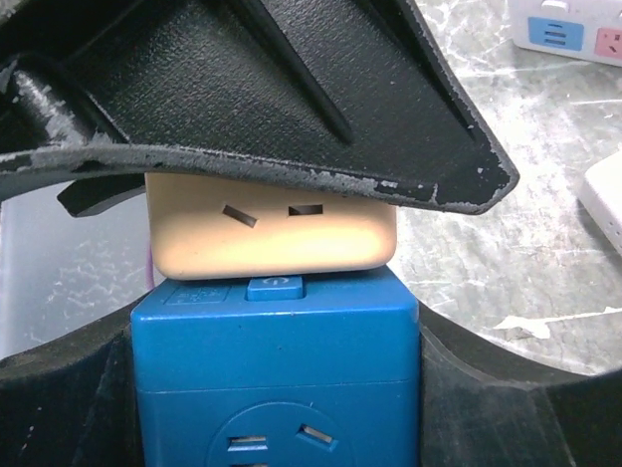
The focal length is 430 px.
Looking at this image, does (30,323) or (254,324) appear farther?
(30,323)

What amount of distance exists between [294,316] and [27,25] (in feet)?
0.215

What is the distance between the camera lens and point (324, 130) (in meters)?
0.082

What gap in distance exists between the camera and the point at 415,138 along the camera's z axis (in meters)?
0.086

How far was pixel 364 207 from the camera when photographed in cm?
9.3

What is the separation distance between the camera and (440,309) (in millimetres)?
317

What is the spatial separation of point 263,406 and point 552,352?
0.260m

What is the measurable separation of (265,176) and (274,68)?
0.021m

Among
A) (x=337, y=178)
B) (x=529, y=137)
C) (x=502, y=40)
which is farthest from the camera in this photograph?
(x=502, y=40)

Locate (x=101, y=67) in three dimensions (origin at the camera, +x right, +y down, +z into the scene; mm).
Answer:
(-36, -29, 73)

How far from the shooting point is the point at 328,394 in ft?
0.275

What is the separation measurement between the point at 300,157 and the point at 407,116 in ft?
0.077

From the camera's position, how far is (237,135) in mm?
79

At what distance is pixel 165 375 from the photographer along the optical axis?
83mm

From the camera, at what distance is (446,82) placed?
0.086 m

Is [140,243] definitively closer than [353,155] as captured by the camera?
No

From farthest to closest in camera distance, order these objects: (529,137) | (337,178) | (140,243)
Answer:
(140,243)
(529,137)
(337,178)

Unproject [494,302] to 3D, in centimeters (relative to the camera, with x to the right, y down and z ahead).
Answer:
(12.7, 4.8, 30.1)

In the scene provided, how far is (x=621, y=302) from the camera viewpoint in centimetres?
26.8

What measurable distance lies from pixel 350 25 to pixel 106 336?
3.09 inches

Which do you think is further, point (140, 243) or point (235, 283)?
point (140, 243)

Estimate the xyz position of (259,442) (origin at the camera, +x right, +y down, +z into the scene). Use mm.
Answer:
(-10, 41, 84)

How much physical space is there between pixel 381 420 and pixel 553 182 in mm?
272
